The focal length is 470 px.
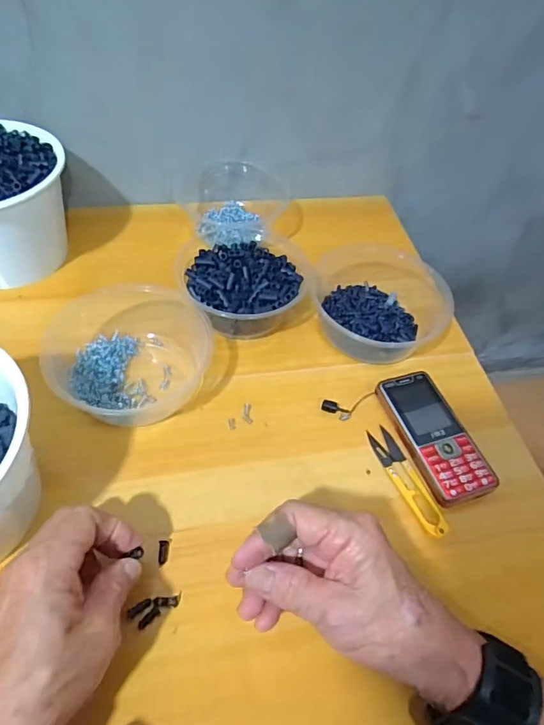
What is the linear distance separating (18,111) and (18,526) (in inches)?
17.20

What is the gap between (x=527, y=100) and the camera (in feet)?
2.06

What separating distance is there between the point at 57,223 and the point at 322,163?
347 millimetres

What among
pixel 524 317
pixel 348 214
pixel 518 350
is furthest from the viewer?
pixel 518 350

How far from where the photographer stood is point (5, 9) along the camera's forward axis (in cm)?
45.2

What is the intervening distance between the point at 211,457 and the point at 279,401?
0.275 feet

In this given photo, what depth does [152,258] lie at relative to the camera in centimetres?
59.1

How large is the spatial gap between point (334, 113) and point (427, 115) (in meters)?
0.13

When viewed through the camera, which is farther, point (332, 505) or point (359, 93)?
point (359, 93)

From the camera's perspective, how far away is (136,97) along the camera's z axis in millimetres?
548

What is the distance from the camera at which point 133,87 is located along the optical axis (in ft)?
1.77

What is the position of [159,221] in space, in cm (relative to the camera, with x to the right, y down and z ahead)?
(-14.6, -18.3, 61.7)

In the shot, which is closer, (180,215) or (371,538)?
(371,538)

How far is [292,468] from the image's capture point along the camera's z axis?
0.41 metres

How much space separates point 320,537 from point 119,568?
13.6 centimetres

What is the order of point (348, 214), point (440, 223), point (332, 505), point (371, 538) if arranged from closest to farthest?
point (371, 538), point (332, 505), point (348, 214), point (440, 223)

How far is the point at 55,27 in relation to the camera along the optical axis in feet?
1.56

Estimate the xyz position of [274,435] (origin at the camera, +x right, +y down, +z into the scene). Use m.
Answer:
(0.002, 0.067, 0.434)

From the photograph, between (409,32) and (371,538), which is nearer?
(371,538)

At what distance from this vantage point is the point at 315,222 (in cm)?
64.6

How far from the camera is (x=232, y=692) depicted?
1.030 feet

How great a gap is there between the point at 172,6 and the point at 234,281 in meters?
0.30

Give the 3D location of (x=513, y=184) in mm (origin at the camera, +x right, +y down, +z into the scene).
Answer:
(375, -277, 737)
